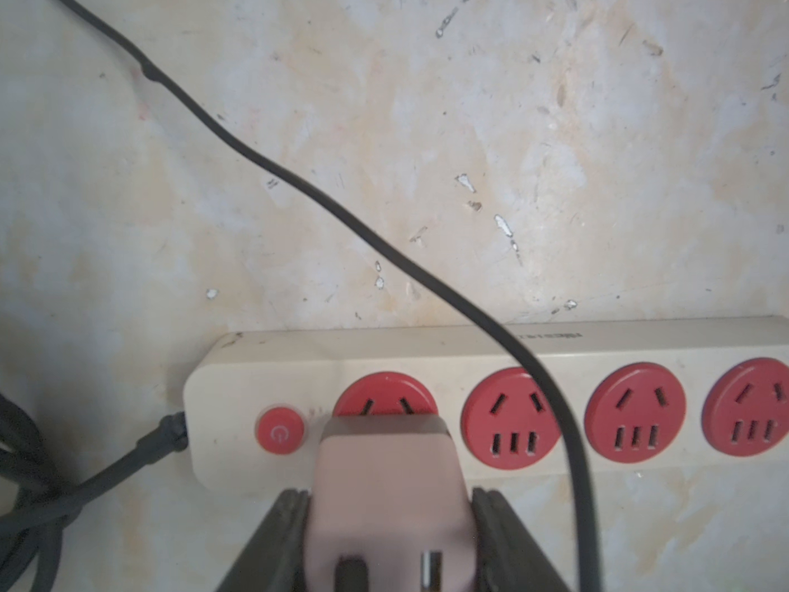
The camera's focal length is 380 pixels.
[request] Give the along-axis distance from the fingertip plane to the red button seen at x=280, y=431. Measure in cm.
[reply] 2.3
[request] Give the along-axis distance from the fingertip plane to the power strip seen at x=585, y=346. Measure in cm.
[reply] 4.4
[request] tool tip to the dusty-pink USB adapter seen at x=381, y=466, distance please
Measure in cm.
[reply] 1.2
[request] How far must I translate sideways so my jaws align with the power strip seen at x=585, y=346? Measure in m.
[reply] 0.071 to the right
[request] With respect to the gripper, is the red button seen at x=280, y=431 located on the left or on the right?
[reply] left
